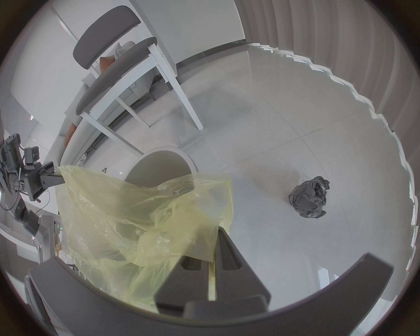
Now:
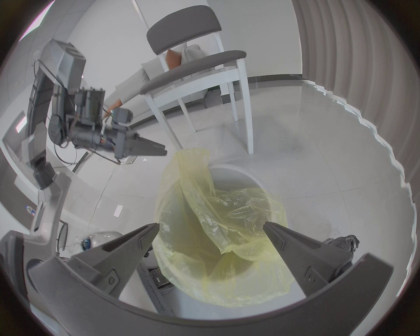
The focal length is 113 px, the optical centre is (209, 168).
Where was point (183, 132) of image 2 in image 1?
[139, 132]
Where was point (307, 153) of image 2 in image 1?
[257, 111]
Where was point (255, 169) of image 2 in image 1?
[208, 142]
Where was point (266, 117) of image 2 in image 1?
[212, 90]
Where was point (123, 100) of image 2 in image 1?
[76, 123]
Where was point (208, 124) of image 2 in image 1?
[159, 115]
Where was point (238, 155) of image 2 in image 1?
[190, 135]
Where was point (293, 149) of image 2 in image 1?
[242, 112]
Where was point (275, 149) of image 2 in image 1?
[224, 118]
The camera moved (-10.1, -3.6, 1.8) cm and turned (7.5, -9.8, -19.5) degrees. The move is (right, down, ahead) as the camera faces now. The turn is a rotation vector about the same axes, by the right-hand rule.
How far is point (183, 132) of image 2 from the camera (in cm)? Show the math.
Match in image 1: (139, 132)
Lens distortion: too large to triangulate
Depth by eye: about 93.0 cm
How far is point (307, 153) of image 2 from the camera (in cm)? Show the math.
Match in image 1: (257, 111)
Lens distortion: too large to triangulate
Depth by eye: about 45.2 cm
